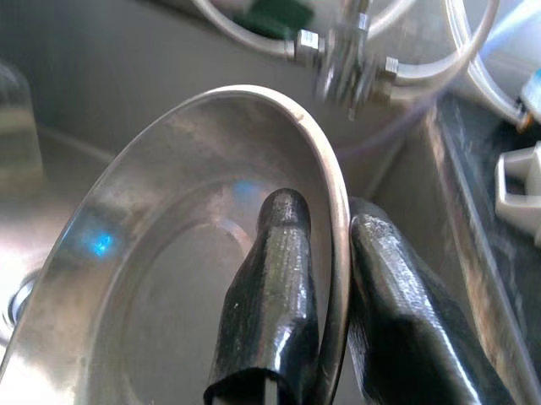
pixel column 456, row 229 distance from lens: 18.3 centimetres
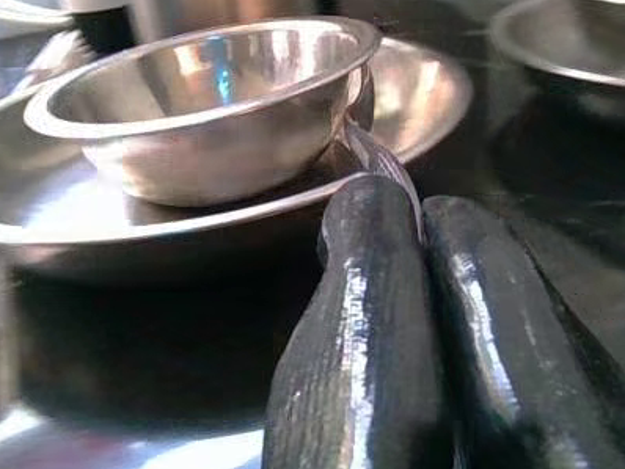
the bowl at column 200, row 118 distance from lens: 18.5 centimetres
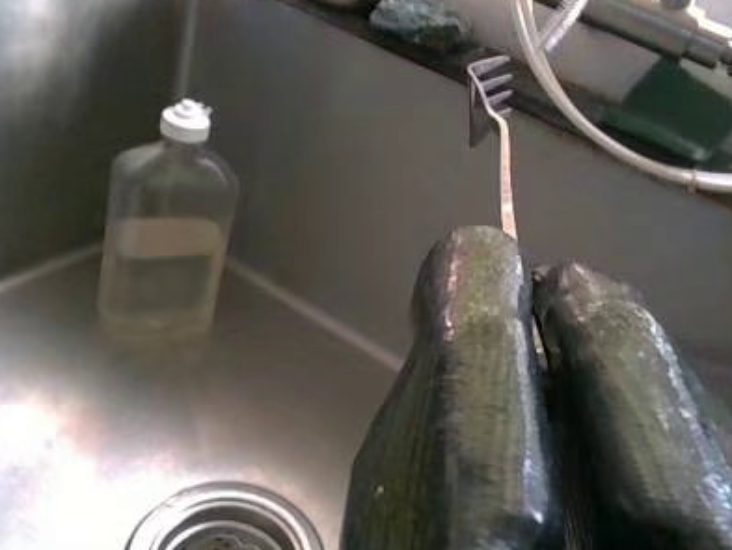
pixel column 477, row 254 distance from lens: 8.3 centimetres
